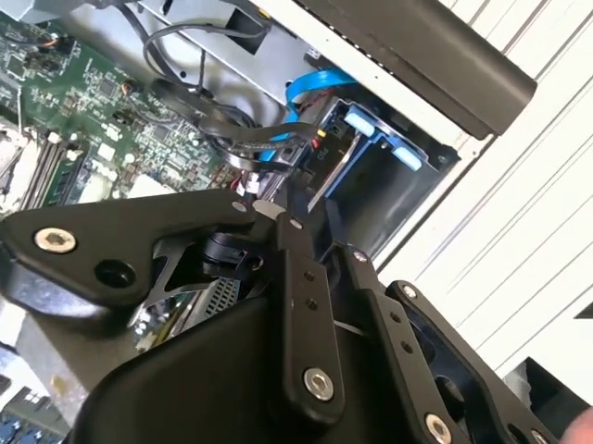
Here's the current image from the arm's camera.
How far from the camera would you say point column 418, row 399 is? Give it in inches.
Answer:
2.8
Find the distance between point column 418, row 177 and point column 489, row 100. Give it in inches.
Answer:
2.5
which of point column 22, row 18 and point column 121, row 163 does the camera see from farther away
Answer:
point column 121, row 163
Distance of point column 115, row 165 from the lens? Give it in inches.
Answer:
13.8
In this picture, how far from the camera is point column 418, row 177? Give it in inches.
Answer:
8.8
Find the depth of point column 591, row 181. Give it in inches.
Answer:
13.6
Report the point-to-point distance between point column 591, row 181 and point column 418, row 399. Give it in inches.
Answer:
15.1
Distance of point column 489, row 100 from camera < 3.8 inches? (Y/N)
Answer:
N.
